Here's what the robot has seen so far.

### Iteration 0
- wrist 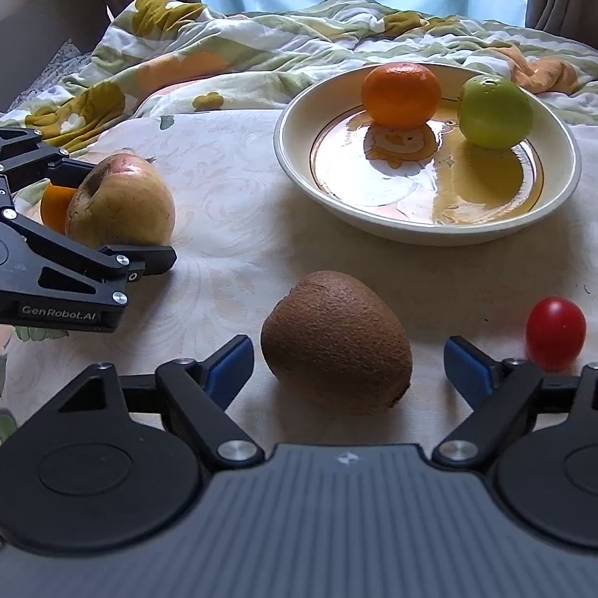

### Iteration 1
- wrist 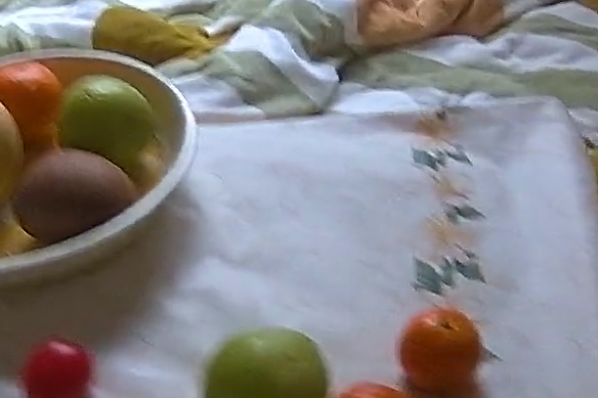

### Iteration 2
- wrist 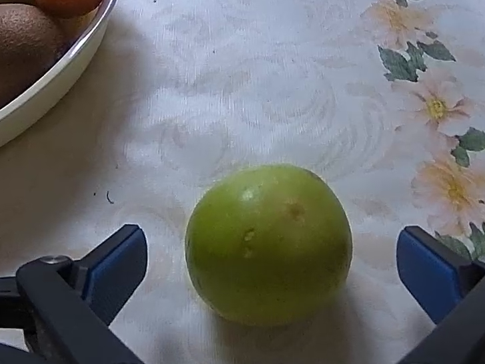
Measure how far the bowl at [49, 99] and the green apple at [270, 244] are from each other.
0.119 m
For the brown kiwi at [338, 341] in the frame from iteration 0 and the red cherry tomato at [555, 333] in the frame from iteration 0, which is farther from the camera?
the red cherry tomato
